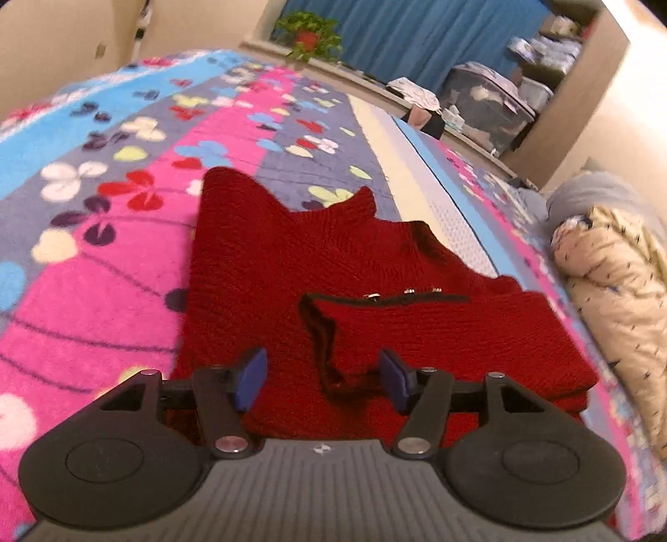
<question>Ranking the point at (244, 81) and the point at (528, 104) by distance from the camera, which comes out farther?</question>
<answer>I think the point at (528, 104).</answer>
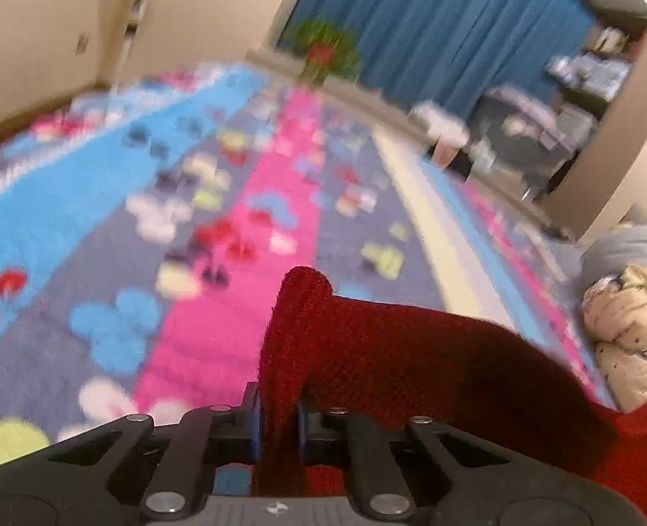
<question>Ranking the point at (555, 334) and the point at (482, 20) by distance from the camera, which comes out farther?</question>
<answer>I think the point at (482, 20).</answer>
